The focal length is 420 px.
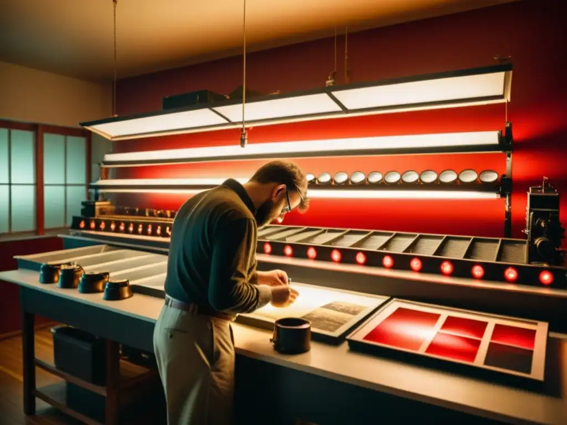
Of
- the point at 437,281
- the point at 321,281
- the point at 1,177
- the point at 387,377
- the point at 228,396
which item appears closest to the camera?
the point at 387,377

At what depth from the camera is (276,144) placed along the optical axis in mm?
3104

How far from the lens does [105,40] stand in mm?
3682

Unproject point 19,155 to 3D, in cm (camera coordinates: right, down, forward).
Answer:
(-320, -70, 506)

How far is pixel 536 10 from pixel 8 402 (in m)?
4.70

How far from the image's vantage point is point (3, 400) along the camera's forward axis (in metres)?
3.26

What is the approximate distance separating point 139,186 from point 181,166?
647 millimetres

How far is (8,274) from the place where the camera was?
2914mm

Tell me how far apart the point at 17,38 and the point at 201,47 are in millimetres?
1632

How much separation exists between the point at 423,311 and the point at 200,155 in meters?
2.25

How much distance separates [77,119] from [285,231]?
3.48m

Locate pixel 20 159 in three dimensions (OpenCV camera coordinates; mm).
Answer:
(-3201, -650, 5066)

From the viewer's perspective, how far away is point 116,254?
3.40m

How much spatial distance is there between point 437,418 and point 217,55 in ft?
12.0

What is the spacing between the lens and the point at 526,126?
2.71 m

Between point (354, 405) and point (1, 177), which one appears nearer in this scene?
point (354, 405)

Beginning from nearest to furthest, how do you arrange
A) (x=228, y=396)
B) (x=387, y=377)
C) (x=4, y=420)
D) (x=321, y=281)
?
(x=387, y=377) < (x=228, y=396) < (x=321, y=281) < (x=4, y=420)

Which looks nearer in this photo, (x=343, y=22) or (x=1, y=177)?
(x=343, y=22)

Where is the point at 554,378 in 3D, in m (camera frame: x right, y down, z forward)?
(0.96, 0.59, 1.47)

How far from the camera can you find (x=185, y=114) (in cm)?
290

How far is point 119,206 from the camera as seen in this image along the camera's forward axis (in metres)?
5.01

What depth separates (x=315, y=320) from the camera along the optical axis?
1.93 meters

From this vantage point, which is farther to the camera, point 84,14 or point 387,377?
point 84,14
